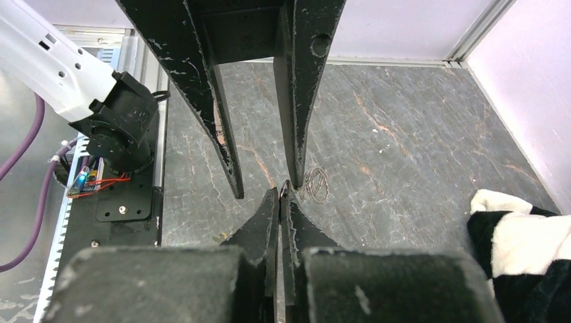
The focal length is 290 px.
- farther one between the spot at pixel (507, 274) and the spot at pixel (456, 88): the spot at pixel (456, 88)
- distance camera to the spot at pixel (207, 124): 12.8cm
- farther from camera (the spot at pixel (406, 62) vs the spot at pixel (516, 274)): the spot at pixel (406, 62)
- depth to the spot at pixel (370, 62): 67.1cm
